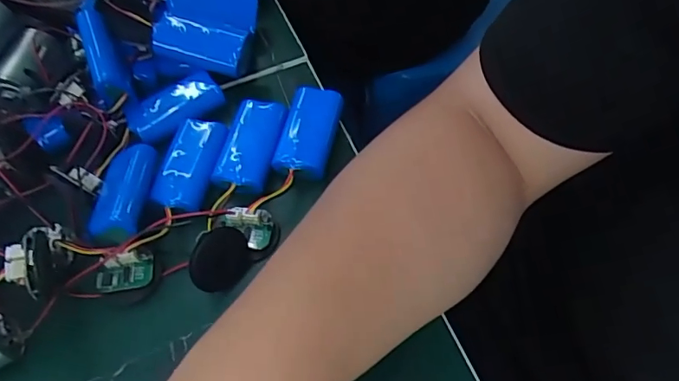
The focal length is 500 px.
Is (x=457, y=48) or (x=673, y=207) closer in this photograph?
(x=673, y=207)

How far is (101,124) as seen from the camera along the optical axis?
33.0cm

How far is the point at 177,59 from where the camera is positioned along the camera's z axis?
367mm

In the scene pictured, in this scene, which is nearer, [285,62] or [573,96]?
[573,96]

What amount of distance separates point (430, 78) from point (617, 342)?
1.794 feet

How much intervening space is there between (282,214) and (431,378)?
14.2 cm

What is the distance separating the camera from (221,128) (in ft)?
1.121

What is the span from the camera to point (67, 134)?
340 mm

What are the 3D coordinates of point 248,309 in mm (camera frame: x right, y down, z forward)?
(-40, 52, 215)

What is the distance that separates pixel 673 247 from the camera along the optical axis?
0.276m

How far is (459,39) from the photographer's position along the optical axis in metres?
0.815

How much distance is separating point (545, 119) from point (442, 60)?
22.91 inches

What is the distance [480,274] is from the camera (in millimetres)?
266

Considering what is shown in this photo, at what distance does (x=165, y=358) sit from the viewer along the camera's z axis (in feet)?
0.909

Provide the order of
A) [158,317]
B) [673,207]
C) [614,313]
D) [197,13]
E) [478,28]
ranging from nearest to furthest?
[673,207]
[158,317]
[614,313]
[197,13]
[478,28]

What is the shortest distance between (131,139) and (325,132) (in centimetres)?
13.4

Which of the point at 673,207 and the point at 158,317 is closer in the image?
the point at 673,207

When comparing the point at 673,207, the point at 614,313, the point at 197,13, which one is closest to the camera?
the point at 673,207

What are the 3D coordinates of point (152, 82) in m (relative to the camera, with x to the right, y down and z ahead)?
(-0.142, -0.082, 0.377)

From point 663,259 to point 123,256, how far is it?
0.318 meters

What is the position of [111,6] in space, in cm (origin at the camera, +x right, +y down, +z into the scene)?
(-16.5, -13.3, 35.9)

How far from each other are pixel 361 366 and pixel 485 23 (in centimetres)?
69.0

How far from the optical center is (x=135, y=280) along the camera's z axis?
292 mm
